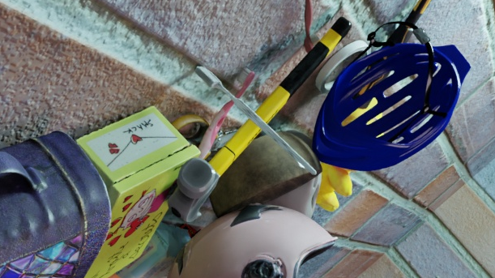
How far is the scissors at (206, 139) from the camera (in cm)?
94.7
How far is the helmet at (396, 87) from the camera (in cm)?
99.1
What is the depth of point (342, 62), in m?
1.05
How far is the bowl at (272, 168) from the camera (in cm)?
103.4
